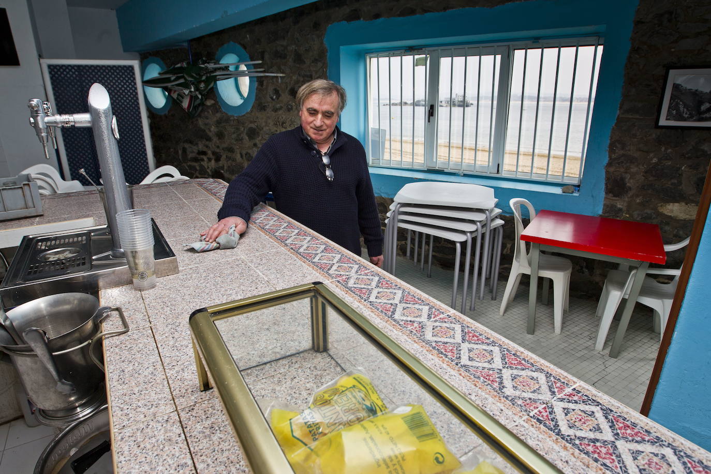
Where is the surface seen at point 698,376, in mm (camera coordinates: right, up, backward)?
(1105, -449, -1362)

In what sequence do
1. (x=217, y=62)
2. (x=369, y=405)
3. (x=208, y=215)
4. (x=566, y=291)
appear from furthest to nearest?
(x=217, y=62), (x=566, y=291), (x=208, y=215), (x=369, y=405)

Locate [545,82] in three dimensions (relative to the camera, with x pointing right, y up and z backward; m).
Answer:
(1.49, 1.21, -3.32)

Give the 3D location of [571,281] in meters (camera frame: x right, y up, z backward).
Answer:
(1.69, -0.35, -3.31)

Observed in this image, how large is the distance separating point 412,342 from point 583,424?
1.20ft

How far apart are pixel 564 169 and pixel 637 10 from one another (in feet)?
3.79

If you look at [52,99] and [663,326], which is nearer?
[663,326]

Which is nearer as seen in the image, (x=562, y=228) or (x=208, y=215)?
(x=208, y=215)

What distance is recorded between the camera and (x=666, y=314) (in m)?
2.47

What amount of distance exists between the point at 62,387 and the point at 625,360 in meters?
2.79

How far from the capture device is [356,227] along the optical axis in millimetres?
2127

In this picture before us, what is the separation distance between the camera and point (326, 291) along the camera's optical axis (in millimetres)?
868

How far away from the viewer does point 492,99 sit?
361 centimetres

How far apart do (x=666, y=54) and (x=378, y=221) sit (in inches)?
84.5

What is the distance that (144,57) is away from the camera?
272 inches

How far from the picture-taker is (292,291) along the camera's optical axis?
0.87 m

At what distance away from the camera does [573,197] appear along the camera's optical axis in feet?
10.3

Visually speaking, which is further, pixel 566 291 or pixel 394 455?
pixel 566 291

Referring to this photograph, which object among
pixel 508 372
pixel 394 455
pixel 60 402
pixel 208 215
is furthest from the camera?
pixel 208 215

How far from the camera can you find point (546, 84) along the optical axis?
131 inches

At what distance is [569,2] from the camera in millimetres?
2840

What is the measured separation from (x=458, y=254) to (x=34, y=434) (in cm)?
246

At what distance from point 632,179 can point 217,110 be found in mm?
4845
